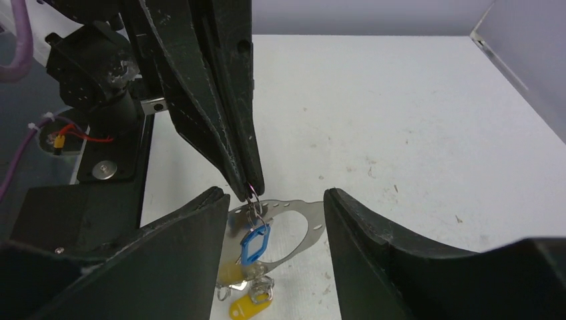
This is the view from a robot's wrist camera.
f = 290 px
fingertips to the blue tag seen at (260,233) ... 0.045 m
